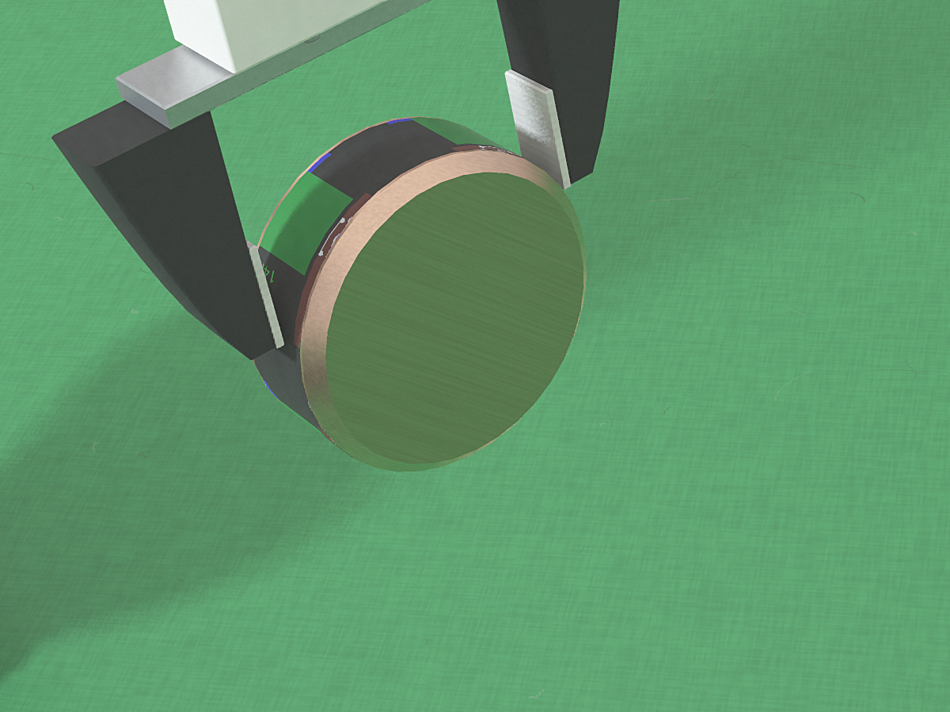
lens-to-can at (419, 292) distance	58 centimetres
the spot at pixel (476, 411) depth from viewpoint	61 centimetres
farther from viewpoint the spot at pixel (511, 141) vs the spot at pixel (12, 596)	the spot at pixel (511, 141)
